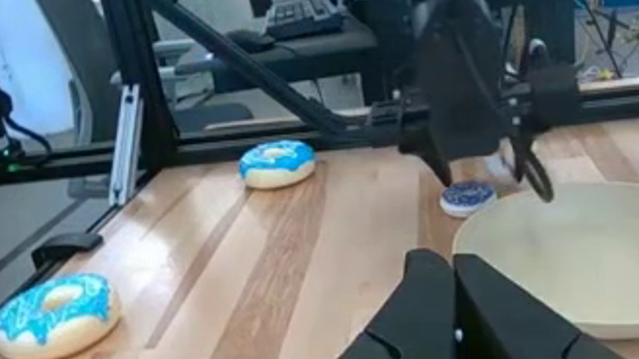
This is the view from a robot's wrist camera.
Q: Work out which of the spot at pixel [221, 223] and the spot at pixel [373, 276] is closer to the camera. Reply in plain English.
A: Of the spot at pixel [373, 276] and the spot at pixel [221, 223], the one nearer the lens is the spot at pixel [373, 276].
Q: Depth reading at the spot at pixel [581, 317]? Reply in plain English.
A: The spot at pixel [581, 317] has a depth from the camera of 37.4 centimetres.
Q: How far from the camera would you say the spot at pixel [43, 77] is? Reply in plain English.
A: The z-distance from the camera to the spot at pixel [43, 77] is 358.2 centimetres.
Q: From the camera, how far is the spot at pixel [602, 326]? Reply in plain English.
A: The spot at pixel [602, 326] has a depth from the camera of 34.1 centimetres.
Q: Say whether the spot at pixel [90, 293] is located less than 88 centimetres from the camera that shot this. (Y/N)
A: Y
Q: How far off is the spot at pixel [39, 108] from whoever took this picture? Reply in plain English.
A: Judging by eye, the spot at pixel [39, 108] is 362.7 centimetres from the camera.
